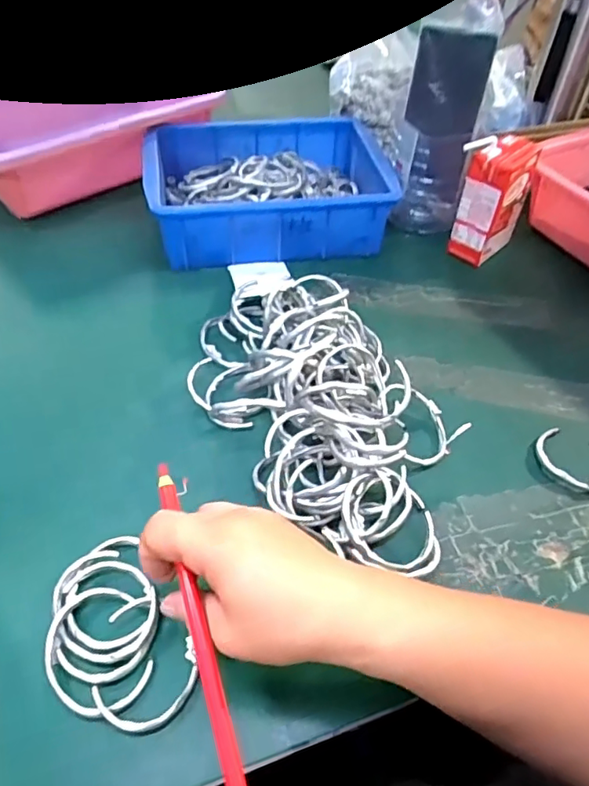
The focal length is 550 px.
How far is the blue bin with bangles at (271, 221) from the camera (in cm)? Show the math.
Opposite edges: (146, 200), (399, 180)
True span ≈ 26.7 cm
Apparent span = √((399 − 146)² + (200 − 180)²) = 254 px
Depth = focal length × true span ÷ apparent span = 550 × 26.7 ÷ 254 = 57.8 cm
